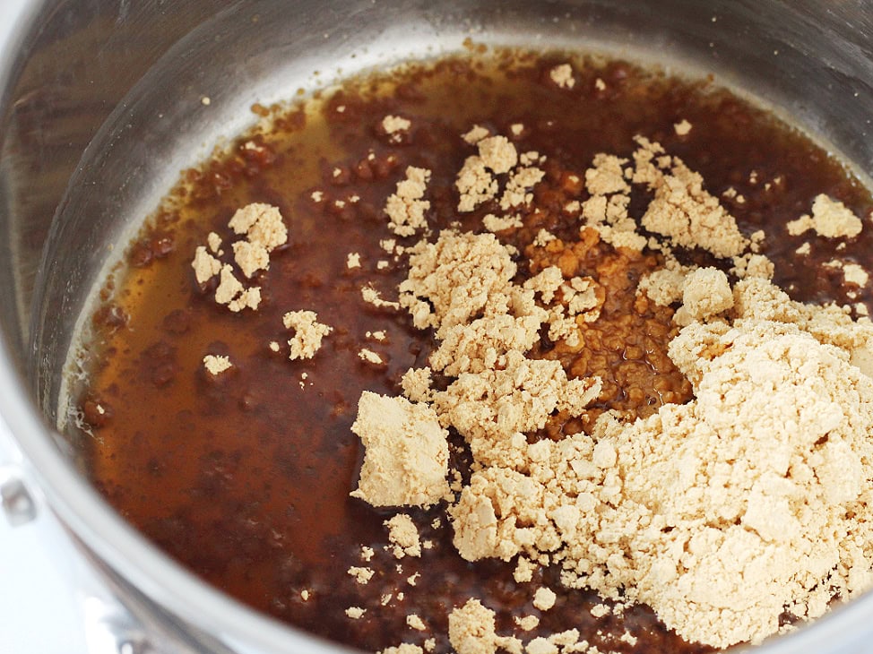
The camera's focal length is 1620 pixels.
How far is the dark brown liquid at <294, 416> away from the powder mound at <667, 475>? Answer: 3.0 inches.
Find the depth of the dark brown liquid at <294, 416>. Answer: 12.4 inches.
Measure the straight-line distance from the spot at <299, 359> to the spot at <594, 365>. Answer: 2.3 inches.
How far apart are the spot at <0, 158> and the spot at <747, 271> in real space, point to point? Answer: 5.7 inches.
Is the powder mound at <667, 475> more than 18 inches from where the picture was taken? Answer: No.
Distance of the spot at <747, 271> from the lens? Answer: 12.8 inches.
